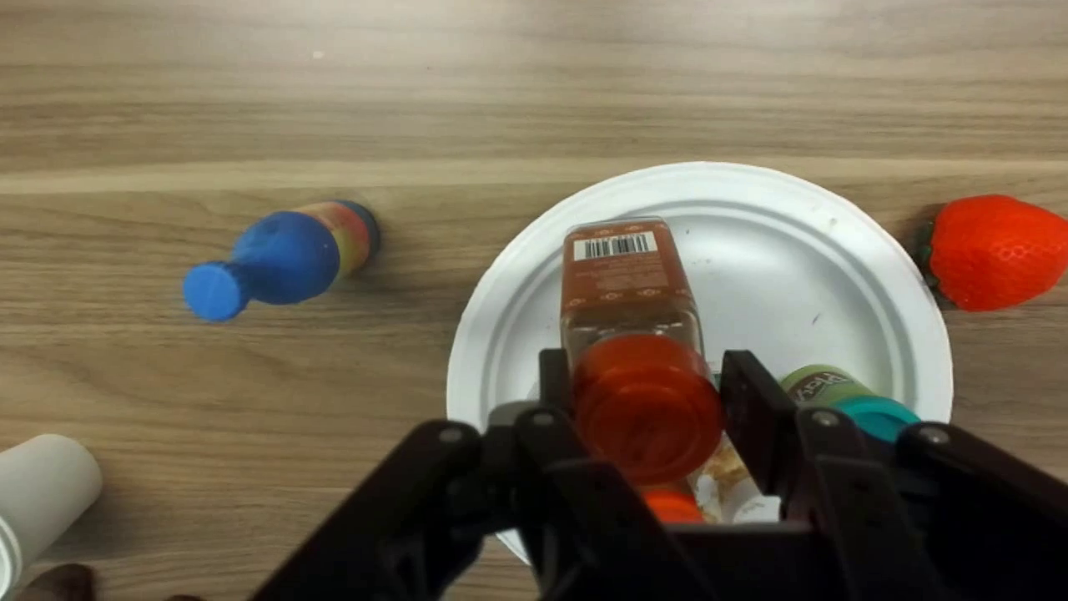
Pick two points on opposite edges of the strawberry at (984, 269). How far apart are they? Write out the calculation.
Real size ~ 4.4 cm
Edge pixels: (984, 195), (984, 310)
Size in pixels = 310 - 195 = 115 px
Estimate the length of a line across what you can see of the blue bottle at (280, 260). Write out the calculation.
Real size ~ 3.3 cm
Edge pixels: (269, 215), (291, 304)
Size in pixels = sqrt((291 - 269)**2 + (304 - 215)**2) = 92 px
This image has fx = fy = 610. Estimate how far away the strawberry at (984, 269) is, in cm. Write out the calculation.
Depth = focal length * real size / size in pixels = 610 * 4.4 / 115 = 23.3 cm
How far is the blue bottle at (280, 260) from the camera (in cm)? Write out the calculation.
Depth = focal length * real size / size in pixels = 610 * 3.3 / 92 = 21.9 cm
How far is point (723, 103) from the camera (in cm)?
25.4
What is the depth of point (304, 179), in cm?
27.3
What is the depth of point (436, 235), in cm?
27.7
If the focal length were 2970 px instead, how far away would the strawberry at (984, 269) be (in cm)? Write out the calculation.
Depth = focal length * real size / size in pixels = 2970 * 4.4 / 115 = 113.6 cm
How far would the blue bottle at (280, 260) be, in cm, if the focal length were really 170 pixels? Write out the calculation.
Depth = focal length * real size / size in pixels = 170 * 3.3 / 92 = 6.1 cm
